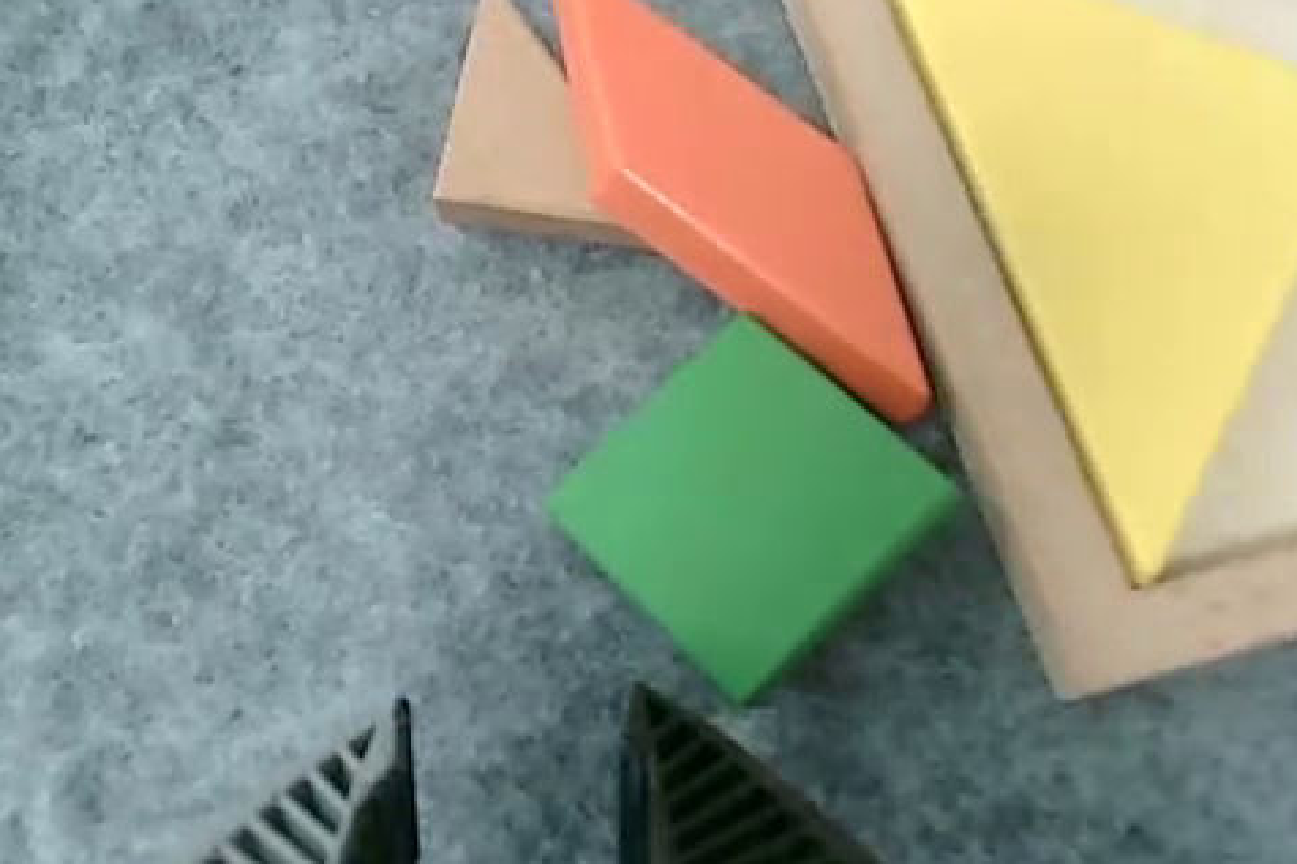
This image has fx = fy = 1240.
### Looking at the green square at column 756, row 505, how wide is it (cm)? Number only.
3.3

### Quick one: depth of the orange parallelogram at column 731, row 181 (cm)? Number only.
14.6

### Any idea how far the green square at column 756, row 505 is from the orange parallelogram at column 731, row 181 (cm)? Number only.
4.0

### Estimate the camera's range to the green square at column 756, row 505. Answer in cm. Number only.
13.5

